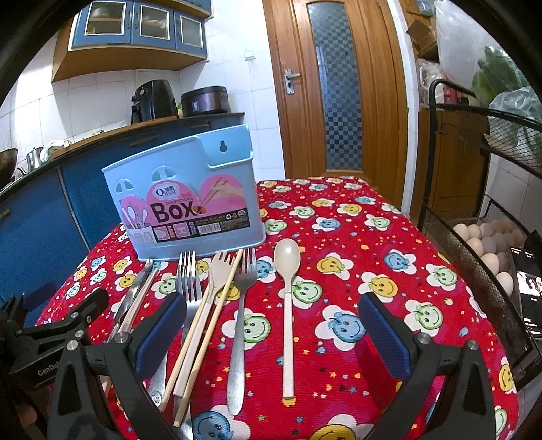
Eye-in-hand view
Find the depth of pixel (219, 75). Measure in mm. Leave out the unit.
1180
Give the depth of pixel (298, 100) relative to the camera. Measure in mm. Leave out the unit.
1146
quick check: pixel (375, 179) or pixel (261, 368) closer to cam?
pixel (261, 368)
